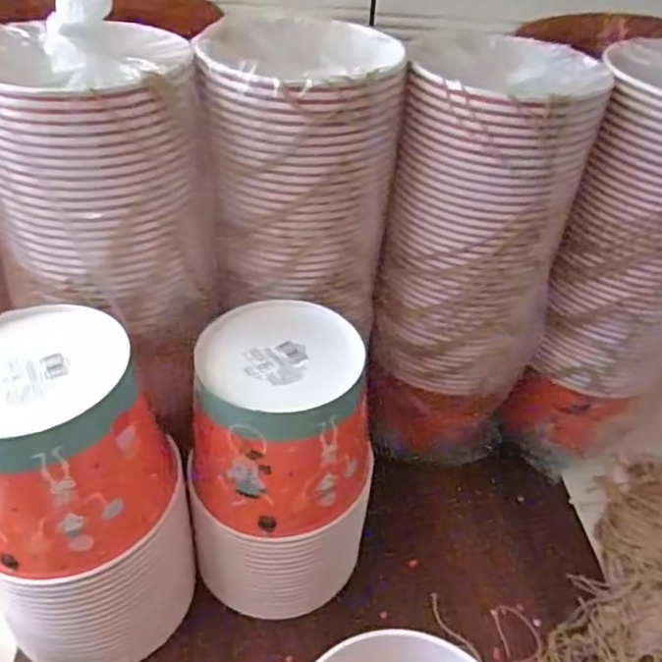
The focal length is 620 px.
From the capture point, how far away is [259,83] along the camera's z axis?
42.7 cm

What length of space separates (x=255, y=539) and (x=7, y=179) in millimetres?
328

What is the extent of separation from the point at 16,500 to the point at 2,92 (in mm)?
258

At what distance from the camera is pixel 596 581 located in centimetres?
62.6

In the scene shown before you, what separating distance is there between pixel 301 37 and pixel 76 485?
1.299 feet

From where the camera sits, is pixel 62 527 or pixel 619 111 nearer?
pixel 62 527

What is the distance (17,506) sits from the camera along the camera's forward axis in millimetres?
399

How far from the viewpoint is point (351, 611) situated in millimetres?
585

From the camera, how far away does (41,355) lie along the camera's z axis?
435 millimetres

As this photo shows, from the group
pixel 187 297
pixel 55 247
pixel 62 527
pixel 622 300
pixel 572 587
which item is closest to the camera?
pixel 62 527

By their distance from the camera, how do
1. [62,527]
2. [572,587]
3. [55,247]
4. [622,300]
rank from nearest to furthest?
1. [62,527]
2. [55,247]
3. [622,300]
4. [572,587]

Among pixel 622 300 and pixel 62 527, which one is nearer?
pixel 62 527

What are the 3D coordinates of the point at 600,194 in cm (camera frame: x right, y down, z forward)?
(23.3, -11.7, 53.8)

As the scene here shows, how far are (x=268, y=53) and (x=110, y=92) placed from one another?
0.161 metres

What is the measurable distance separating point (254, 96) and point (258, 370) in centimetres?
19.7

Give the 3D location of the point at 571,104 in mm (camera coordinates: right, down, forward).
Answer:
(170, -161, 441)

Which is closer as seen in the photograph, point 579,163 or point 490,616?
point 579,163

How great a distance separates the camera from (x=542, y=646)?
22.64 inches

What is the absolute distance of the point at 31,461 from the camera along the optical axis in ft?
1.251

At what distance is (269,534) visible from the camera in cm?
49.4

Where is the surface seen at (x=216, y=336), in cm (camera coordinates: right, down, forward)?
(-9.2, 0.4, 49.8)

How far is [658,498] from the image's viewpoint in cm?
65.8

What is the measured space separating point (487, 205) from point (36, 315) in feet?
1.172
